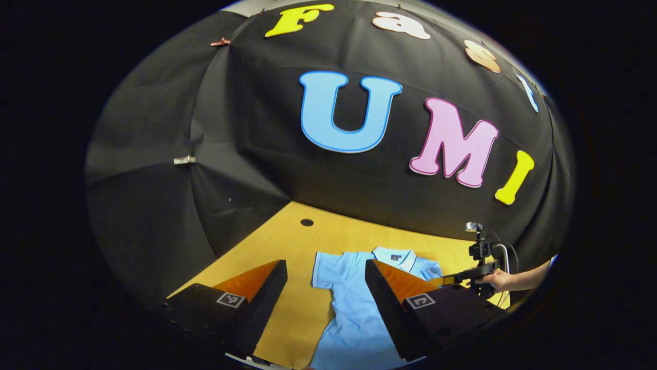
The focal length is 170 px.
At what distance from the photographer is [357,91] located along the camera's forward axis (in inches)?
16.87

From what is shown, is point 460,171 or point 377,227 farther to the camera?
point 377,227

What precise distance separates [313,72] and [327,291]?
0.735 meters

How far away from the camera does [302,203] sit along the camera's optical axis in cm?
76.9

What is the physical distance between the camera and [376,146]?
1.679 feet

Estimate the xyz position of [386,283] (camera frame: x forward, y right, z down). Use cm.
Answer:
(9.6, 3.9, 7.8)

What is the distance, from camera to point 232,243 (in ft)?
2.141

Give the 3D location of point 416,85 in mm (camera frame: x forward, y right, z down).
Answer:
(379, 269, -377)

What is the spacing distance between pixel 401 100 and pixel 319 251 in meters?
0.607

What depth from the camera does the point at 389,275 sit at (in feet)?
0.358

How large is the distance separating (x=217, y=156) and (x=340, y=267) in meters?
0.673

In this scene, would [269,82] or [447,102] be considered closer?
[447,102]

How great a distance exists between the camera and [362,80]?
40.5 centimetres

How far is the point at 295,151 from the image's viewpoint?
59.5 centimetres

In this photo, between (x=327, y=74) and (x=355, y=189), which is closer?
(x=327, y=74)

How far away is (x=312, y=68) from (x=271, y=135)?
32.7cm

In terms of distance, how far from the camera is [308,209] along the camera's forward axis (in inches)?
29.49

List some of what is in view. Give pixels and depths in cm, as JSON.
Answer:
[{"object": "shirt", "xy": [353, 308], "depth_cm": 29.7}, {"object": "table", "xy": [287, 241], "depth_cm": 52.4}]
